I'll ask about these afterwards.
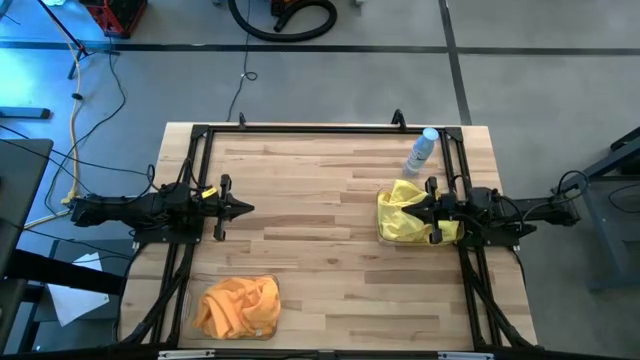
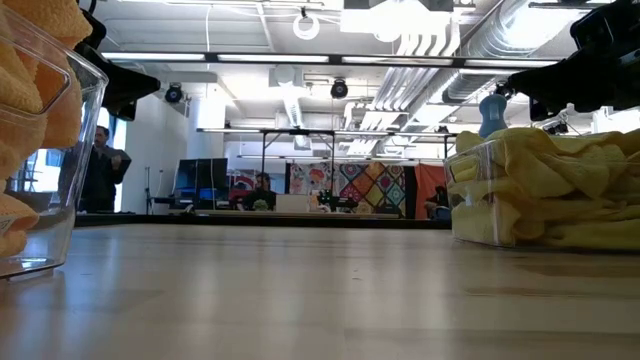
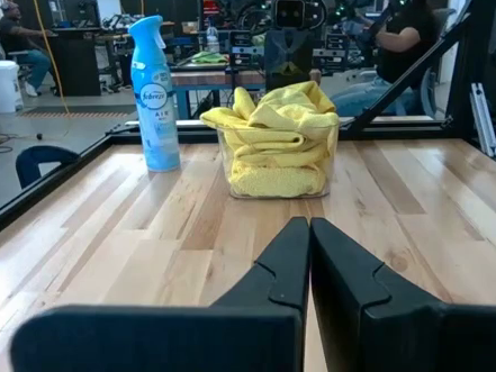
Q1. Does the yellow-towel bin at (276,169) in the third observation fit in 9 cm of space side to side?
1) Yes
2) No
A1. 2) No

